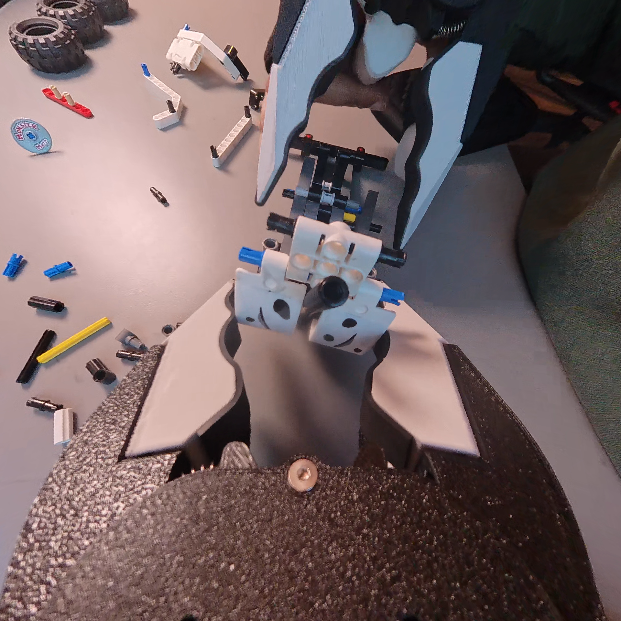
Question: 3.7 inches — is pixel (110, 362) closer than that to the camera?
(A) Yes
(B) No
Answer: B

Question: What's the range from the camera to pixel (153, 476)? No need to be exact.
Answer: 2 inches

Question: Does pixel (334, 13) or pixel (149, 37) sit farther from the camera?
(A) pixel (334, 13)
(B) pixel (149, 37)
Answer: B

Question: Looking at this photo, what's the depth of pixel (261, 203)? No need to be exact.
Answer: 6 inches

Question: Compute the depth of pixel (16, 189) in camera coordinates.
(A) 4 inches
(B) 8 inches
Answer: B

